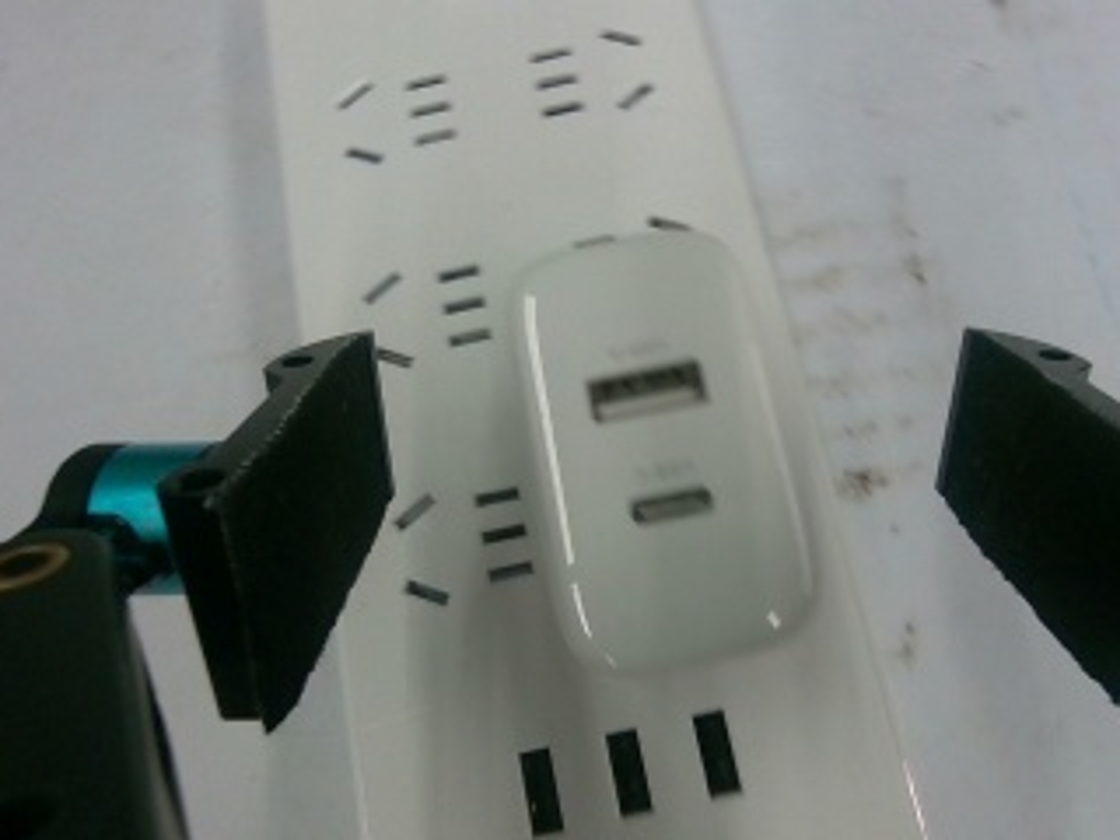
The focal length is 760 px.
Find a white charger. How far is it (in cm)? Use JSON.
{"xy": [673, 561], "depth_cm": 12.6}
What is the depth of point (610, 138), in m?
0.145
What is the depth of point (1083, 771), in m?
0.143
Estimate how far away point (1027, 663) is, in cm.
14.8
